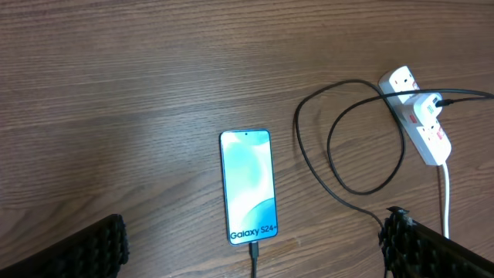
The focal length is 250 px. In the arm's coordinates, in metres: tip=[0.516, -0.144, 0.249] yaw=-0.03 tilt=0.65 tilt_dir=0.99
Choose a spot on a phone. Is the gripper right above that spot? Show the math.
Phone: at (245, 144)
Going straight down, the gripper lands at: (174, 179)
Offset right in the picture ≈ 0.096 m
Offset up in the picture ≈ 0.050 m
Picture right, in the arm's axes = (cos(yaw), sin(yaw)) = (cos(-0.03), sin(-0.03)) = (1.000, -0.030)
Picture up, in the arm's axes = (-sin(yaw), cos(yaw)) = (0.030, 1.000)
Move = offset right × picture right + offset up × picture up = 0.096 × (1.000, -0.030) + 0.050 × (0.030, 1.000) = (0.098, 0.047) m
New position = tip + move = (0.516, -0.144) + (0.098, 0.047) = (0.614, -0.097) m
Length of the move = √(0.098² + 0.047²) = 0.109 m
Lined up (within 0.02 m)? 0.109 ≥ 0.02, so no
